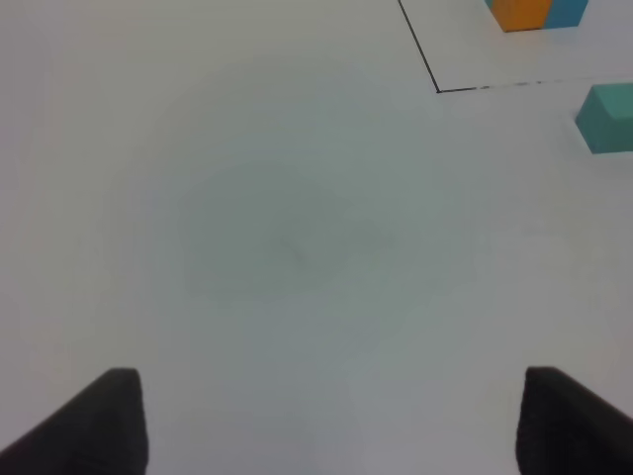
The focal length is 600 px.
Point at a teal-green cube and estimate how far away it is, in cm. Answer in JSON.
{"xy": [605, 118], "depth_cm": 47.1}
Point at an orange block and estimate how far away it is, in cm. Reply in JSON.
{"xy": [515, 19], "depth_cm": 57.9}
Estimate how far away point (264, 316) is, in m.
0.401
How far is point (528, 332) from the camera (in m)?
0.395
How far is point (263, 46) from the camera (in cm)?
57.2
